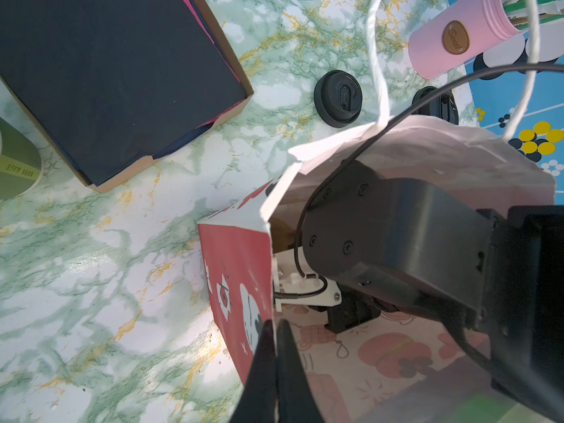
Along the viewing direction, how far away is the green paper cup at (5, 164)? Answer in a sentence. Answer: The z-distance from the camera to the green paper cup at (5, 164) is 17.1 centimetres.
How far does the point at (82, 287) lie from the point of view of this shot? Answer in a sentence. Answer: Along the camera's viewing axis, the point at (82, 287) is 25.7 centimetres out.
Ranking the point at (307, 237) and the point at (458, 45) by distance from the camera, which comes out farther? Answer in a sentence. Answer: Out of the point at (307, 237) and the point at (458, 45), the one further from the camera is the point at (458, 45).
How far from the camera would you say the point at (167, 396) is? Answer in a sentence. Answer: Looking through the camera, the point at (167, 396) is about 29.5 centimetres away.
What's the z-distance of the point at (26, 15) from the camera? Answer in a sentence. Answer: Measured from the camera, the point at (26, 15) is 20.1 centimetres away.
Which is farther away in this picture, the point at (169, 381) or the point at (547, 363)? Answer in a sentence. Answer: Given the point at (169, 381) and the point at (547, 363), the farther one from the lens is the point at (169, 381).
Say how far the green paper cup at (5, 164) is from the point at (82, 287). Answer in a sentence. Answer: The segment joining the green paper cup at (5, 164) and the point at (82, 287) has a length of 14.2 centimetres.
